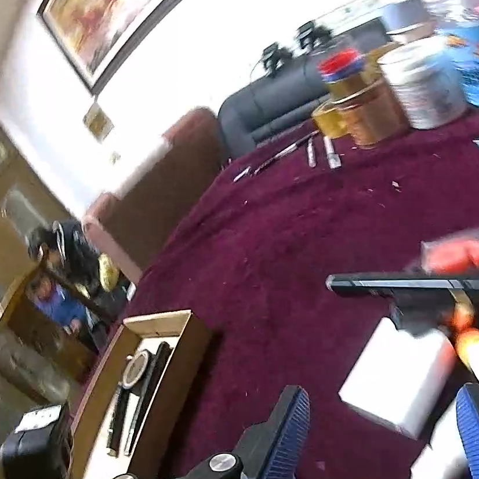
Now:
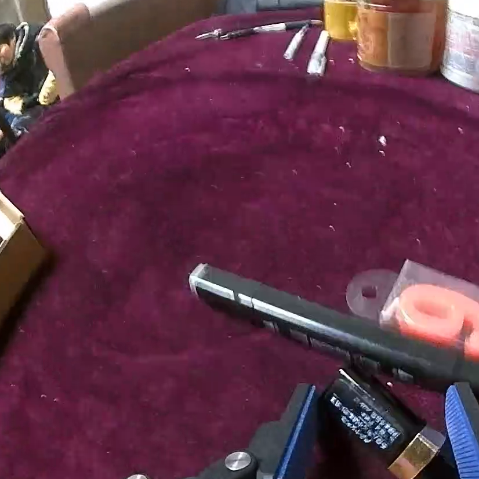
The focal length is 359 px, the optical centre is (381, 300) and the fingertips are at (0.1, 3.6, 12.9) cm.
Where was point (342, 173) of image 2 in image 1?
[381, 211]
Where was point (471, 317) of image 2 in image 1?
[468, 247]
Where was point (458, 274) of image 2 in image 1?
[462, 227]
